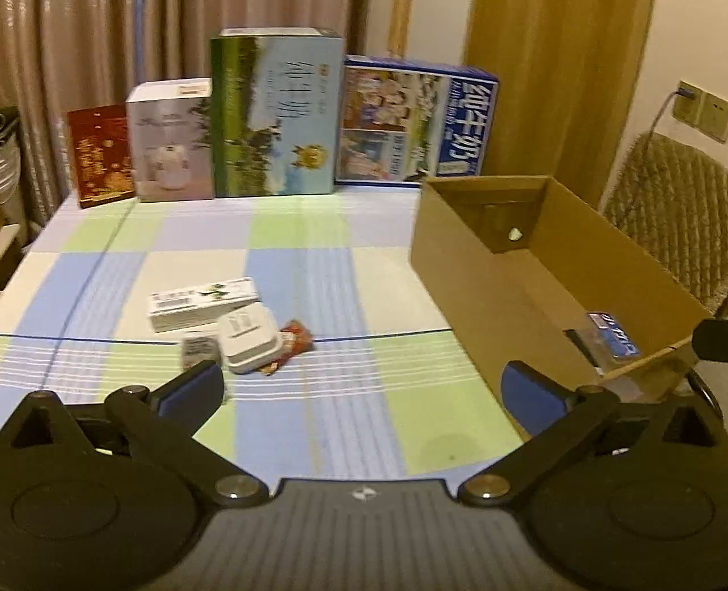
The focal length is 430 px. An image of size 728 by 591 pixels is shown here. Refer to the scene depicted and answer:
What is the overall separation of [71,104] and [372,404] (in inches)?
61.92

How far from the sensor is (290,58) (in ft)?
1.794

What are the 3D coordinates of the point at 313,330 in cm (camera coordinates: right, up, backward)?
(-5.6, -3.9, -47.5)

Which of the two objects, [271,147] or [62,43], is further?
[62,43]

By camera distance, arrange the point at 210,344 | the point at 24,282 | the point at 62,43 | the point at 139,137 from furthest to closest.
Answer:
the point at 62,43
the point at 139,137
the point at 24,282
the point at 210,344

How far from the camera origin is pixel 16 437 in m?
0.063

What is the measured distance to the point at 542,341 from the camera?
1.098 ft

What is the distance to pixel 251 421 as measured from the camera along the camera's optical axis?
0.374 meters

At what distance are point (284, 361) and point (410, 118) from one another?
1.559 ft

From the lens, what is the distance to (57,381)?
0.362m

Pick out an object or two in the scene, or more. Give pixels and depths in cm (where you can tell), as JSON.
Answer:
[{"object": "long white printed box", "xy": [200, 301], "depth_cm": 44.9}, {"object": "white rounded-square case", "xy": [252, 336], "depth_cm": 41.2}, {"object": "small dark packet", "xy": [198, 350]}, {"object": "red wrapper", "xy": [295, 344], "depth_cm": 44.1}, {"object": "checked tablecloth", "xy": [318, 264], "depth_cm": 56.5}]

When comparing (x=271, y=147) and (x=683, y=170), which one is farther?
(x=683, y=170)

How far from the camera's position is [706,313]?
347 millimetres

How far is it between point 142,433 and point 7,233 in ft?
5.075

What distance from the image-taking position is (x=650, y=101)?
2.588 ft

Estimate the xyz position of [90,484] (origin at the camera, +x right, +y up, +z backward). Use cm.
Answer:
(-4.4, -3.2, -5.4)

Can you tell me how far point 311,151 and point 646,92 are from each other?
83.5 cm

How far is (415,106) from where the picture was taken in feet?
2.198
